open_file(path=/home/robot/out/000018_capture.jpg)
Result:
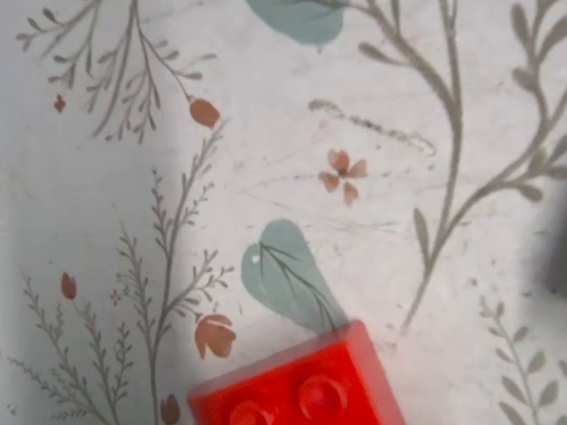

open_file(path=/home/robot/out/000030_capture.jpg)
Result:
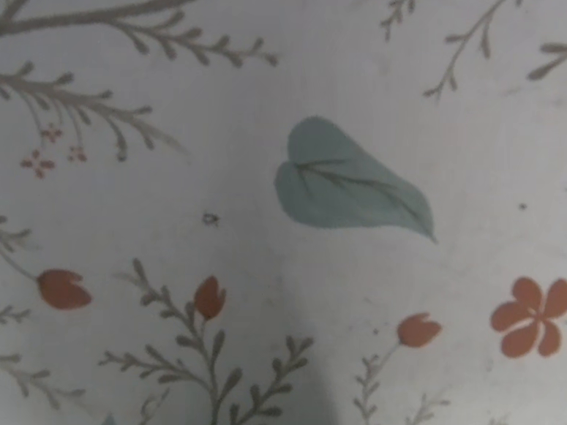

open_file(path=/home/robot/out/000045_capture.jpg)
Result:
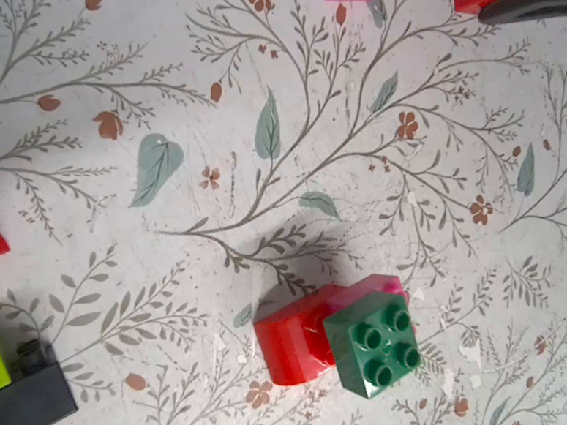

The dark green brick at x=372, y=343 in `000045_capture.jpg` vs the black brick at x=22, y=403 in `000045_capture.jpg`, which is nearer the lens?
the black brick
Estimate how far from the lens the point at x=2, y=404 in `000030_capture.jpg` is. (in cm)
9 cm
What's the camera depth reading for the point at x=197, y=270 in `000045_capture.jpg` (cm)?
22 cm
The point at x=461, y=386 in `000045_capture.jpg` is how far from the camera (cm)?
31 cm
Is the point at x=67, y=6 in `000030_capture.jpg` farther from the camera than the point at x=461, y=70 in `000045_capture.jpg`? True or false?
false
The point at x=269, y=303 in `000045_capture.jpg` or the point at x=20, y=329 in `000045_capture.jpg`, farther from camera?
the point at x=269, y=303 in `000045_capture.jpg`
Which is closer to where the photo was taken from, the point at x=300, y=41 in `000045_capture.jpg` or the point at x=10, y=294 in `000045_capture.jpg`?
the point at x=10, y=294 in `000045_capture.jpg`
